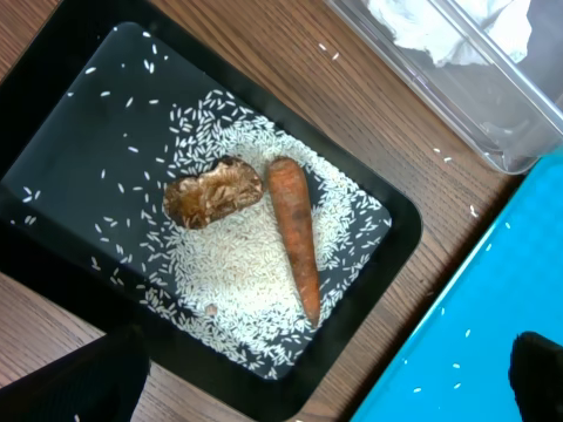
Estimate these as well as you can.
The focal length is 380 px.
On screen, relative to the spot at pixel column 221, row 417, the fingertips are higher.
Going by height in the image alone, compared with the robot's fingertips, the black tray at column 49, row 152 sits higher.
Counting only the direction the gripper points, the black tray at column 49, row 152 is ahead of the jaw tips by 18.2 cm.
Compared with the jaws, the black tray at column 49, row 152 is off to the left.
